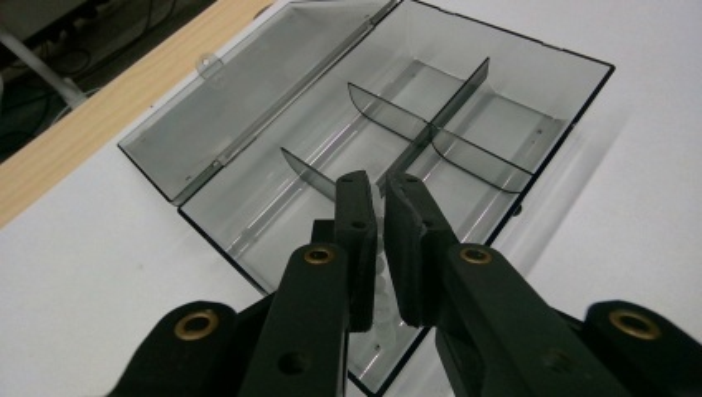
how far away is point (625, 30) from the camera in this shot
Report lengths in cm. Format: JSON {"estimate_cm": 23.7}
please estimate depth for point (366, 288)
Report lengths in cm. Format: JSON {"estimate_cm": 8.7}
Estimate how far from the lens point (679, 141) is. Report lengths in cm. Format: JSON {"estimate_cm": 19.2}
How much distance separates the camera from point (133, 349) in cm? Format: JSON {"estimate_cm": 18.5}
I'd like the distance from the camera to point (168, 174). Report lengths in cm. Format: JSON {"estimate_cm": 23.6}
Find the distance between point (168, 174) and point (679, 141). Report lengths in cm. Format: JSON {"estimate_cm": 30.1}
Where along the depth axis is point (78, 100), counting from the camera in cm? Format: JSON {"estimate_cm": 122.3}
